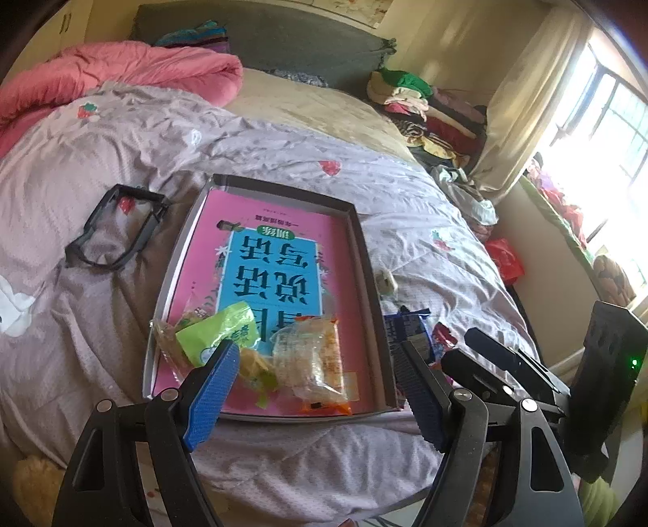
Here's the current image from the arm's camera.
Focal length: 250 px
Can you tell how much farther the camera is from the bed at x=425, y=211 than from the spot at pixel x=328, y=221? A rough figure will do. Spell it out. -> seven inches
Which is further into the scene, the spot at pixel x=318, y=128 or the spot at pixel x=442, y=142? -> the spot at pixel x=442, y=142
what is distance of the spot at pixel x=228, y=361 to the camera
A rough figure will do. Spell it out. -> four inches
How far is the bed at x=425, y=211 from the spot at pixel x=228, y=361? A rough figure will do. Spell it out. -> twenty-three inches
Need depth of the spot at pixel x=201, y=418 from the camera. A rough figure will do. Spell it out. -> three inches
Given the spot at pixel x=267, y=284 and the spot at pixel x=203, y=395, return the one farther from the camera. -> the spot at pixel x=267, y=284
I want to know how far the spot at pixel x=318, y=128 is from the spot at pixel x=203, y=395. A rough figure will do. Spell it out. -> thirty-three inches
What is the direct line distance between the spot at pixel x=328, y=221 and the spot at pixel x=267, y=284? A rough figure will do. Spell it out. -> six inches
